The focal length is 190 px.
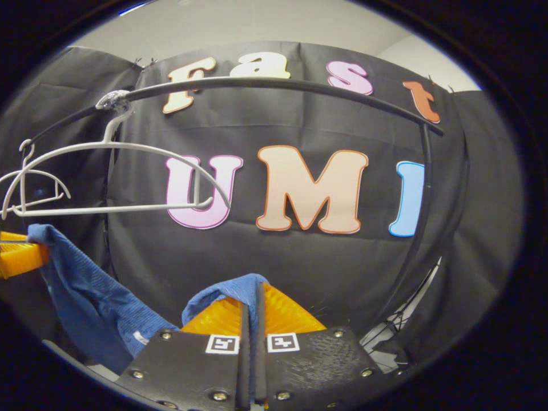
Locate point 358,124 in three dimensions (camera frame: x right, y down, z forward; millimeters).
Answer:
(311, -324, 542)

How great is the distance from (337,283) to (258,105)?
773 mm

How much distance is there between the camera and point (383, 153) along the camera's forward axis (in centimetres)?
53.8

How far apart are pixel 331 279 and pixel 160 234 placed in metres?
0.659

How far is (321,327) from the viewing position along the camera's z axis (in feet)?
0.244

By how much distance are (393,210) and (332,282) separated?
0.354m

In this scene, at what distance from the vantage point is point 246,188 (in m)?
0.600

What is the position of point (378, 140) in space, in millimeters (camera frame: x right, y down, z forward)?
(382, -263, 537)

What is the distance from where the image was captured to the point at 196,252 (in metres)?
0.585

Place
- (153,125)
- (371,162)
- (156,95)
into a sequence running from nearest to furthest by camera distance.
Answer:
(156,95)
(371,162)
(153,125)

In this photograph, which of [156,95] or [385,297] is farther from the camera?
[385,297]

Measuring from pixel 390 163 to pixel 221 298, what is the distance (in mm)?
671

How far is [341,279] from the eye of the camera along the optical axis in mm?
559

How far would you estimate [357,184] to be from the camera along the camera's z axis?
55.0cm

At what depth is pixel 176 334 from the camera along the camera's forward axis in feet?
0.179

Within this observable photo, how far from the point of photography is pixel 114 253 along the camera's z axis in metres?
0.591

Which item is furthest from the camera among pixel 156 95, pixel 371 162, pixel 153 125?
pixel 153 125

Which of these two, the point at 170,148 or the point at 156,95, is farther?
the point at 170,148

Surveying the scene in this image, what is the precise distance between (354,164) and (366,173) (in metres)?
0.057

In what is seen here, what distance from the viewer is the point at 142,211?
59.9 centimetres

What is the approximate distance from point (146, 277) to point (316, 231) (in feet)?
2.391

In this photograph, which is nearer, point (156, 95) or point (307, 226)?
point (156, 95)

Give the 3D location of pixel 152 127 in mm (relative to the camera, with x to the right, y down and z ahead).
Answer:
(-539, -419, 625)
